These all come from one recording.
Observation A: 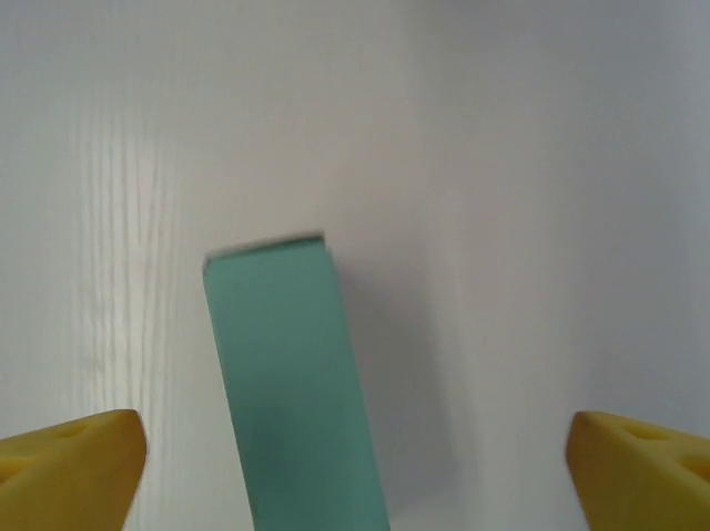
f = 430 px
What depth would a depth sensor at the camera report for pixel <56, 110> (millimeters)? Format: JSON {"value_mm": 239}
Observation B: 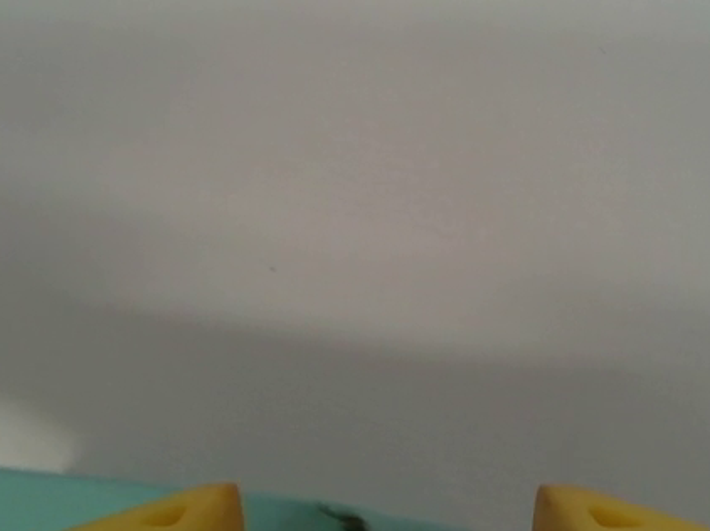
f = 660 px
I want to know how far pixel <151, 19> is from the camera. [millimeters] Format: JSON {"value_mm": 323}
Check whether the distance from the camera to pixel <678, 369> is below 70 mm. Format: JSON {"value": false}
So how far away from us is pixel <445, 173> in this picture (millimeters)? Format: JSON {"value_mm": 232}
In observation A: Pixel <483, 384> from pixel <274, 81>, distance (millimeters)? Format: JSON {"value_mm": 214}
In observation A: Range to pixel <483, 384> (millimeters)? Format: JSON {"value_mm": 248}
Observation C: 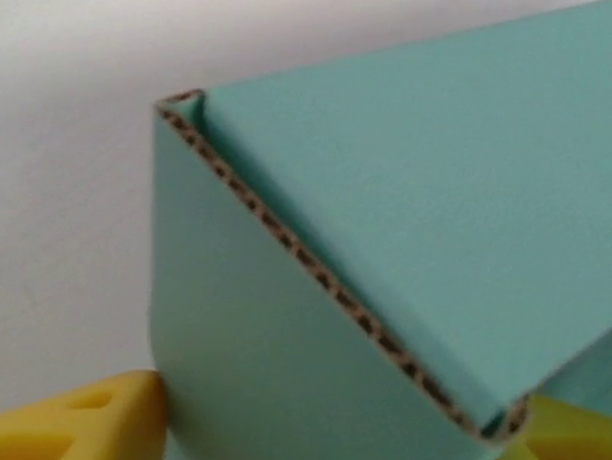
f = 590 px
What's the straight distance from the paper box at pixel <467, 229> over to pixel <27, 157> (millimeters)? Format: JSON {"value_mm": 116}
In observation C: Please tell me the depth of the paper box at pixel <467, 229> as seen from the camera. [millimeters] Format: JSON {"value_mm": 58}
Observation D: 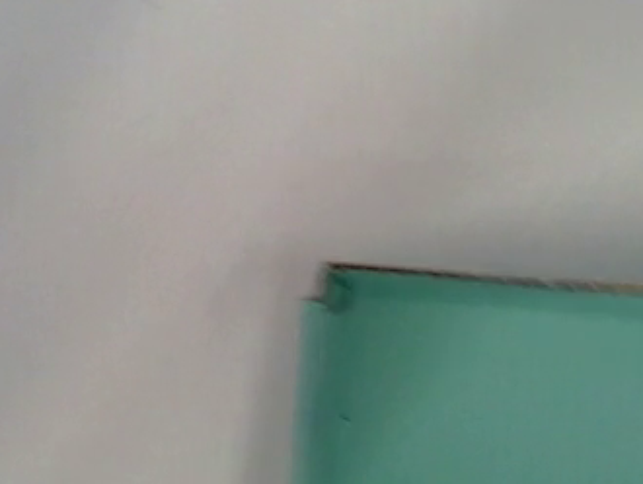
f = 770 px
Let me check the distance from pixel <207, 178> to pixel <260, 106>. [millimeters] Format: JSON {"value_mm": 25}
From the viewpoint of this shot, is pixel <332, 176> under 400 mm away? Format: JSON {"value": true}
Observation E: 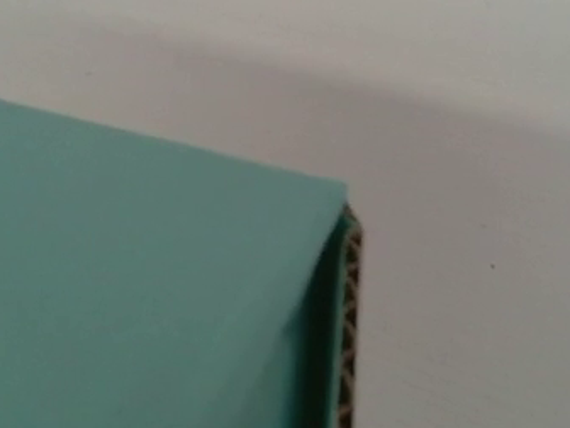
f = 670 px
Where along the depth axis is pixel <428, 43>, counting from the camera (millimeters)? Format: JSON {"value_mm": 288}
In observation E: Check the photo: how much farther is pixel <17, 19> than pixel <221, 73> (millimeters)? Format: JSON {"value_mm": 46}
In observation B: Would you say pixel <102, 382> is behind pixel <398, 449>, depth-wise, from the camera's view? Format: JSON {"value": true}
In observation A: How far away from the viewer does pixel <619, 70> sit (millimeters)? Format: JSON {"value_mm": 274}
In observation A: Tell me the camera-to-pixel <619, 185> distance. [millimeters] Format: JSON {"value_mm": 267}
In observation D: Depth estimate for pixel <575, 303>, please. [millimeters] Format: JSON {"value_mm": 199}
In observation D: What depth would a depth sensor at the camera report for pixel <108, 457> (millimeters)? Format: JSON {"value_mm": 221}
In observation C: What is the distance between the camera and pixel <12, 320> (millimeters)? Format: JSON {"value_mm": 126}
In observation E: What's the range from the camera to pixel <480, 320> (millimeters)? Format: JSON {"value_mm": 225}
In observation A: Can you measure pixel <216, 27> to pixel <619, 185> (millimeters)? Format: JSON {"value_mm": 262}
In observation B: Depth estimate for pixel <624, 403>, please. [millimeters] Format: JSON {"value_mm": 182}
